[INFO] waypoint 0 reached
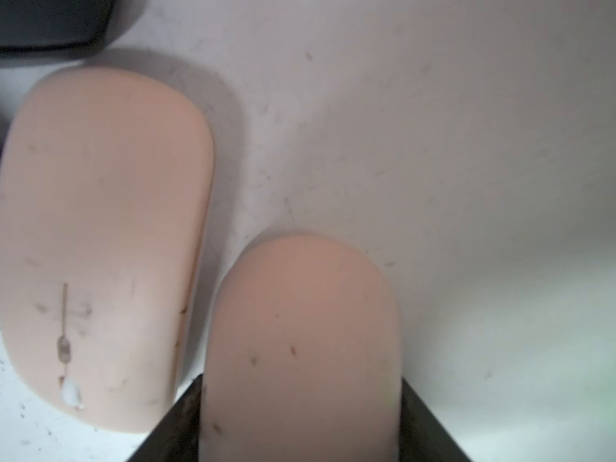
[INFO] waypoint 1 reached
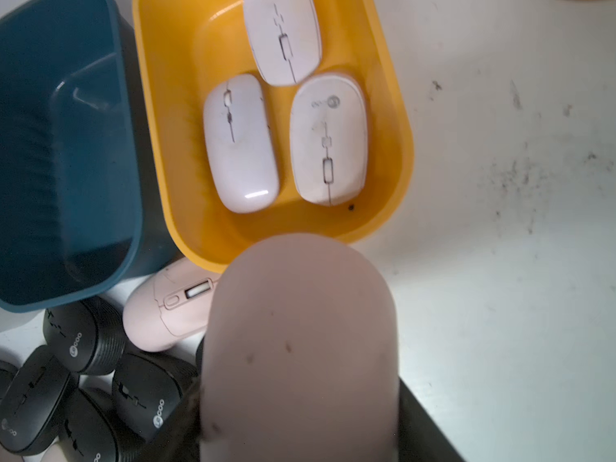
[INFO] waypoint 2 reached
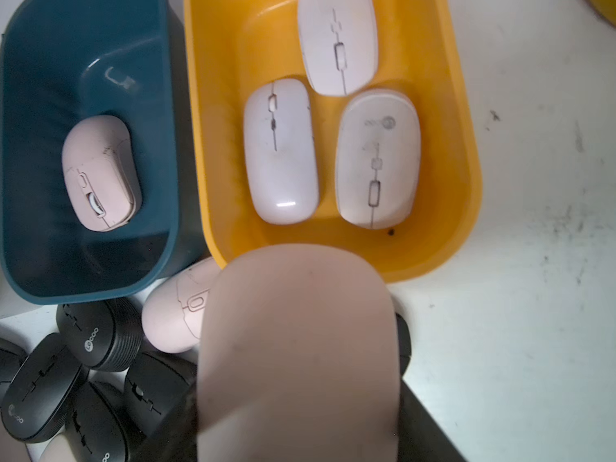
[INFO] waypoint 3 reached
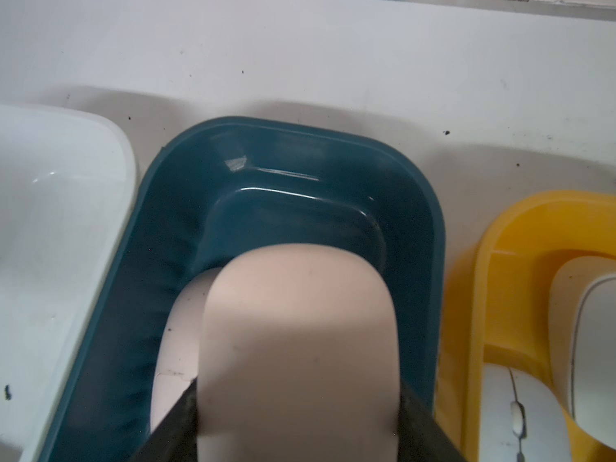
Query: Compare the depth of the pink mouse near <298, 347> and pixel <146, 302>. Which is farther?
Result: pixel <146, 302>
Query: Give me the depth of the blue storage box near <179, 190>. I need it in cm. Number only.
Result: 17.2
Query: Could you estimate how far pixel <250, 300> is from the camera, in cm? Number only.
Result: 7.5
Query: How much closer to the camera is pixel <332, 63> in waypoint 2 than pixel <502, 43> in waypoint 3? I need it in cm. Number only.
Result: 3.7
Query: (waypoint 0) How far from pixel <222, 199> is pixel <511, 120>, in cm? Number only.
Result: 8.2
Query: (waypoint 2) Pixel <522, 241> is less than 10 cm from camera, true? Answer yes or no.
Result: No.
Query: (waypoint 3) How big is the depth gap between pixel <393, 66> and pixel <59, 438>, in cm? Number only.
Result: 12.3
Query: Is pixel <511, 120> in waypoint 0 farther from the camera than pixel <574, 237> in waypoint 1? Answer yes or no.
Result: No.
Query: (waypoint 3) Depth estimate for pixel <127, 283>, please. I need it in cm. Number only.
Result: 14.5
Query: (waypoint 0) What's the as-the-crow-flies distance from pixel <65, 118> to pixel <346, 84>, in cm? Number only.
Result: 7.4
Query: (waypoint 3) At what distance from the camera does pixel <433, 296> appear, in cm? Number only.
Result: 13.0
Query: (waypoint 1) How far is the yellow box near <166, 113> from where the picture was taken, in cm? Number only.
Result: 20.3
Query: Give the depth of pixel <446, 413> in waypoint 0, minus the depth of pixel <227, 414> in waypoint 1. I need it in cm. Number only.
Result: 3.1
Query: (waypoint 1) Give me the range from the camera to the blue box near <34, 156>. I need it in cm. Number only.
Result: 26.6
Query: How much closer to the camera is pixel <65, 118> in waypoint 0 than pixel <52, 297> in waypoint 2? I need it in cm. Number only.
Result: 12.6
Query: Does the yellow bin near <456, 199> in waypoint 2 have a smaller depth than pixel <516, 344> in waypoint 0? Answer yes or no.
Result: No.
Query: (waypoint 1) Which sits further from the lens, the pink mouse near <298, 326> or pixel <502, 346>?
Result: pixel <502, 346>
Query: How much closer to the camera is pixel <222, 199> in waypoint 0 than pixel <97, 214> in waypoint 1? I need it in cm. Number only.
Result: 18.7
